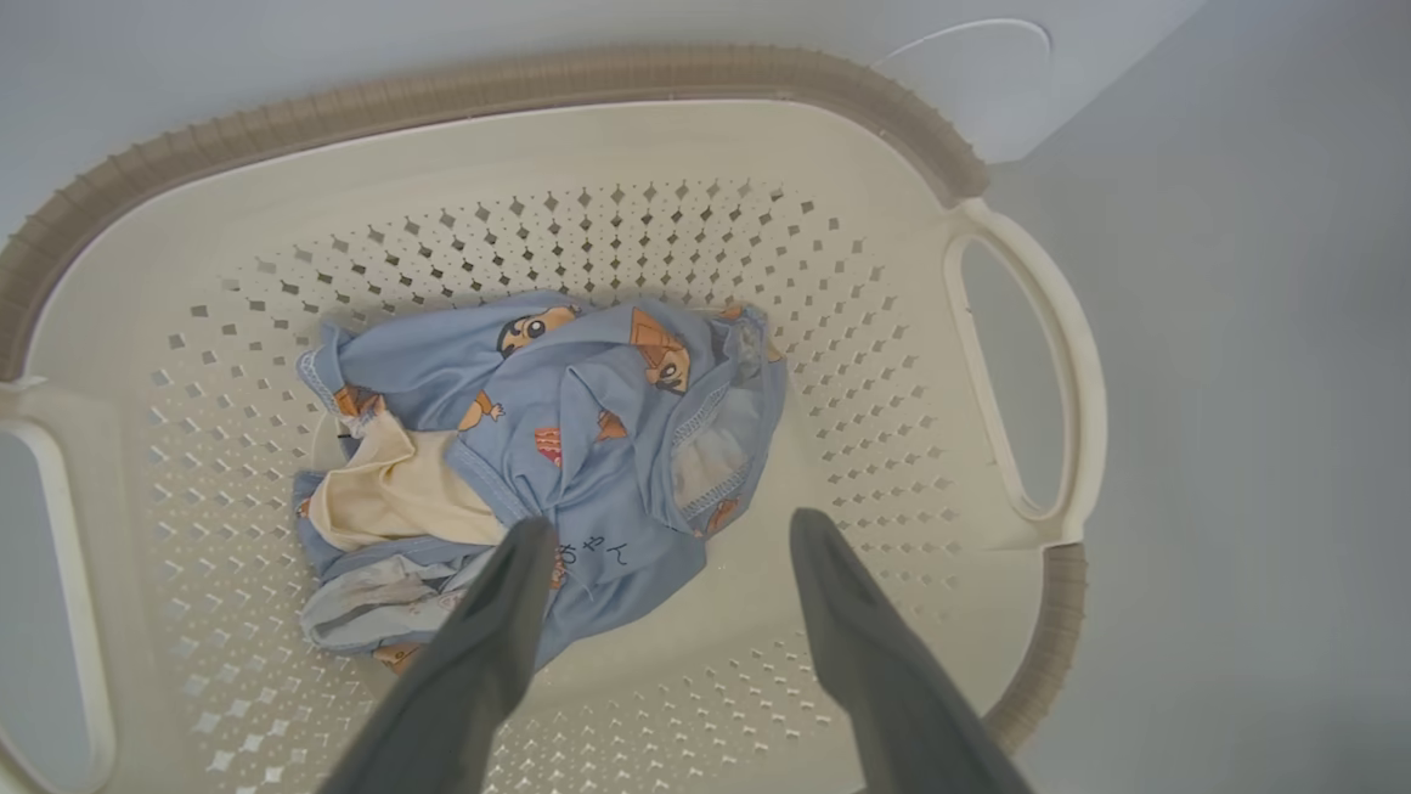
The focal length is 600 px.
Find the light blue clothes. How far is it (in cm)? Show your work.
Location: (568, 415)
Endpoints: (292, 487), (763, 471)
Apparent size = sqrt((763 - 292)^2 + (487 - 471)^2) = 471 px
Actual size ≈ 19.4 cm
Distance = focal length * actual size / apparent size = 600 * 19.4 / 471 = 24.7 cm
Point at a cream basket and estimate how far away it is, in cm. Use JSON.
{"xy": [642, 208], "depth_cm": 23.4}
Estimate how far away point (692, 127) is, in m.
0.202
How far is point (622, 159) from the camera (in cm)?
21.0
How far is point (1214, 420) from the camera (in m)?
0.366
